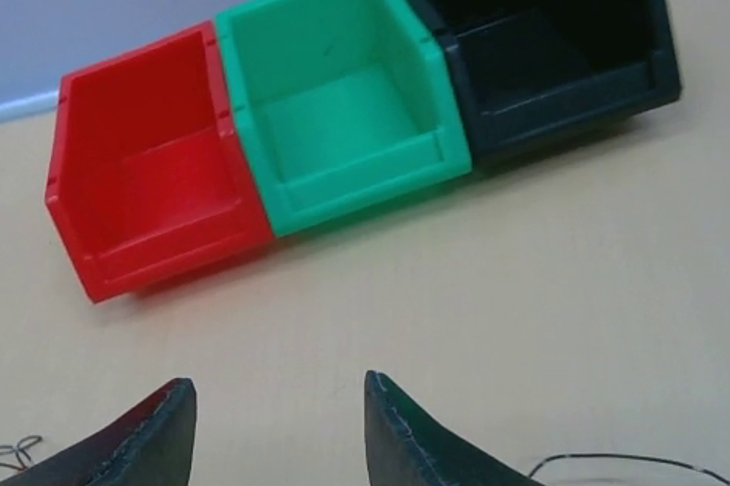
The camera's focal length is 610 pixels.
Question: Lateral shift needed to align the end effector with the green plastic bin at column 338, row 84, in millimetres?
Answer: 38mm right

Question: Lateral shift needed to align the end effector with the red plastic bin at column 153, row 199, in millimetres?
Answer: 102mm left

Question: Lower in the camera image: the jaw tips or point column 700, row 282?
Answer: The jaw tips

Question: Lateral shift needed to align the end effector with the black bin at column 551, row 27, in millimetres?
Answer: 192mm right

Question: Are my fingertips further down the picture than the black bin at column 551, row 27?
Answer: Yes

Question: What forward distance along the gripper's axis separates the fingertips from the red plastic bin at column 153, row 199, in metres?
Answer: Roughly 0.277m

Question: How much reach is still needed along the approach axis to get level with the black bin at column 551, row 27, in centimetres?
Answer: Roughly 36.3cm

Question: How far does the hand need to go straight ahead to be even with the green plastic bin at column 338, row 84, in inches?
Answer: Roughly 14.1in

